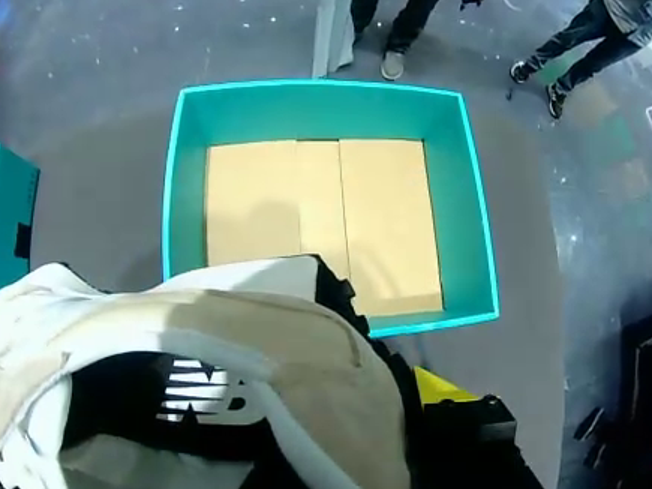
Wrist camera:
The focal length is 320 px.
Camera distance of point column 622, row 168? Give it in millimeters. ~1586 mm.
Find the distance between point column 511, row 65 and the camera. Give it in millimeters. ~1590 mm.
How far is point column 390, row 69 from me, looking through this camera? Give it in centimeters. ~140.4 cm.
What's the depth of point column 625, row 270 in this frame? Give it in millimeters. ~1424 mm.
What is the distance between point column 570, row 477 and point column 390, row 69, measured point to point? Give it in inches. ~105.0 in.
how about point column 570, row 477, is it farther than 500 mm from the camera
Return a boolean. True
